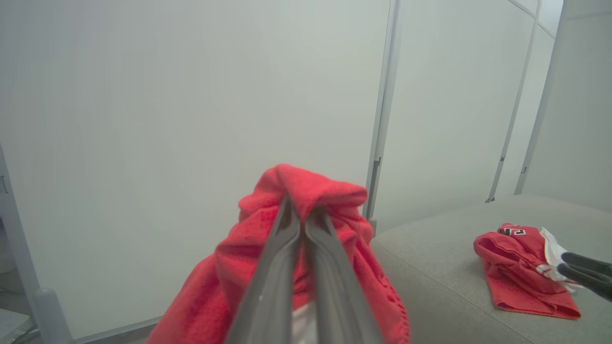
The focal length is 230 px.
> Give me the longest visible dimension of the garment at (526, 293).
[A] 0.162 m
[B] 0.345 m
A
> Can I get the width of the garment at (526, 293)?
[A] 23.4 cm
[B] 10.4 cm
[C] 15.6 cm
B
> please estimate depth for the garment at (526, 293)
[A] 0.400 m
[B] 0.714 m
A
